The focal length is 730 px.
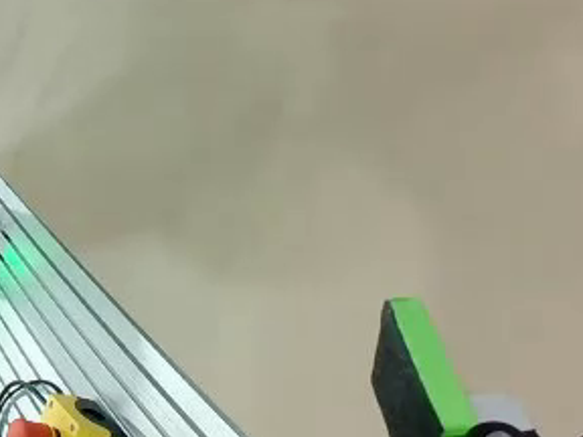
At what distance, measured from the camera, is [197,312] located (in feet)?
1.433

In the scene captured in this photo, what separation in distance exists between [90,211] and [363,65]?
0.858ft

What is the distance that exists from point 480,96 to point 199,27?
239 mm

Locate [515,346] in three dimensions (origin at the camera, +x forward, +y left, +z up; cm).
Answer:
(29.7, -9.4, -5.5)

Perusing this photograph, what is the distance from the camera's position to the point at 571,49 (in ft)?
0.991

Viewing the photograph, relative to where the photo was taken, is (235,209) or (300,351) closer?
(300,351)

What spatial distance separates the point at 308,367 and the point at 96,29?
37.7 centimetres

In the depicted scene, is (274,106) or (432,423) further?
(274,106)

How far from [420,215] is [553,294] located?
79mm

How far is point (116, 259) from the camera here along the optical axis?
0.509 metres

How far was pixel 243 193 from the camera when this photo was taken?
43.0 centimetres

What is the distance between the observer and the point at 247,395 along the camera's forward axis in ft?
1.294

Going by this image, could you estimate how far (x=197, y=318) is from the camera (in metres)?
0.436

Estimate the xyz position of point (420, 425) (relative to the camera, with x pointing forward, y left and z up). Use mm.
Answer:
(117, -22, -34)

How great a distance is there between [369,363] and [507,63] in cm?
15.3

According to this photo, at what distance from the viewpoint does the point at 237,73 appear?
1.499ft

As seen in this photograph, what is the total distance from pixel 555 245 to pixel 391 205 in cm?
8.9

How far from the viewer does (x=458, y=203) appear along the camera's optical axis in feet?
1.083

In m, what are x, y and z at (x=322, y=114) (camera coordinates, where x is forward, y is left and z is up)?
(0.401, -0.018, 0.057)

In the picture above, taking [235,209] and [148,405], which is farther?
[148,405]

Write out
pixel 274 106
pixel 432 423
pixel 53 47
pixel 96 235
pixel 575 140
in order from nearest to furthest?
pixel 432 423 → pixel 575 140 → pixel 274 106 → pixel 96 235 → pixel 53 47

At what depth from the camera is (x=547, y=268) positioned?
294 millimetres

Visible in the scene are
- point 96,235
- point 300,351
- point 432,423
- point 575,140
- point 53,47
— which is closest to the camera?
point 432,423
